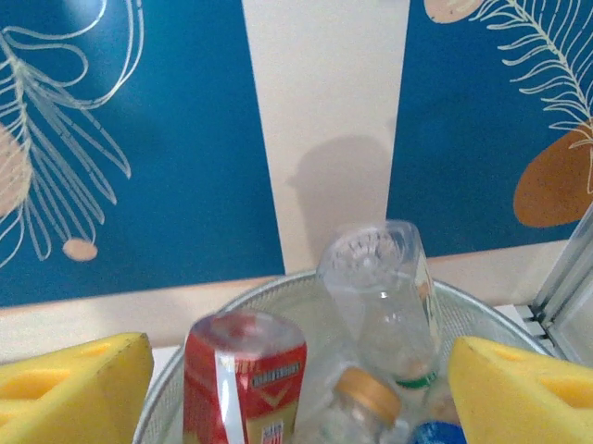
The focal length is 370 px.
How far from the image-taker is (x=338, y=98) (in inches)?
12.42

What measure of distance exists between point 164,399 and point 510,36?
38.0cm

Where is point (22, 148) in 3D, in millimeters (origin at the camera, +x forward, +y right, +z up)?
(322, -243, 66)

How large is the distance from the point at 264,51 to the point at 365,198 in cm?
18.5

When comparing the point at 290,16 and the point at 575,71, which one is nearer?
the point at 290,16

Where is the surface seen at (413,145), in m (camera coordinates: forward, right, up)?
(0.354, 0.116, 0.075)

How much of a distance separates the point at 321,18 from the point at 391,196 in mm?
196

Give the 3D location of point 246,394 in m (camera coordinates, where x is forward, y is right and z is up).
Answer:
(0.204, -0.027, -0.097)

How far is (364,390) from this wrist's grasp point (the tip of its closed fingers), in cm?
14.8

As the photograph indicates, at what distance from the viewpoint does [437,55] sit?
0.976 ft

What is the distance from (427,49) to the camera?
0.293m

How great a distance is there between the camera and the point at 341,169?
14.44 inches

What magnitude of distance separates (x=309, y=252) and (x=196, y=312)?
19.2 centimetres

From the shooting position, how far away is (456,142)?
356mm

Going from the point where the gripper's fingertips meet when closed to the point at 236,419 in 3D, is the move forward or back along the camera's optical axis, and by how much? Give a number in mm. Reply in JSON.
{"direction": "forward", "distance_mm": 111}

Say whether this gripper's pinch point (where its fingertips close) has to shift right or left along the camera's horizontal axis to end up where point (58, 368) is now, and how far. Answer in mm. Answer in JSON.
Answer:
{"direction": "left", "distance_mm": 48}

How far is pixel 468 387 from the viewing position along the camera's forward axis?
8.4 centimetres

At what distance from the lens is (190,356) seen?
0.226m

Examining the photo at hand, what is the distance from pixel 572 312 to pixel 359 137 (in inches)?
16.91

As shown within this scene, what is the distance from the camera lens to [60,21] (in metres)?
0.259

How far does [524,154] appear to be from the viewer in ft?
1.223

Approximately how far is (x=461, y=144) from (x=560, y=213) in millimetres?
188

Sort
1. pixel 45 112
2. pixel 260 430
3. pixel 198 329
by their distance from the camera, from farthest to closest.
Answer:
pixel 45 112 > pixel 198 329 > pixel 260 430

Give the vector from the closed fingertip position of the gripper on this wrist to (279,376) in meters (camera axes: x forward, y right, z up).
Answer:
(0.118, -0.010, -0.056)

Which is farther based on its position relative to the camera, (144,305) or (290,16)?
(144,305)

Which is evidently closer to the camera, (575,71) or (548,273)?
(575,71)

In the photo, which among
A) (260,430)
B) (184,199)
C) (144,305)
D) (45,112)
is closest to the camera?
(260,430)
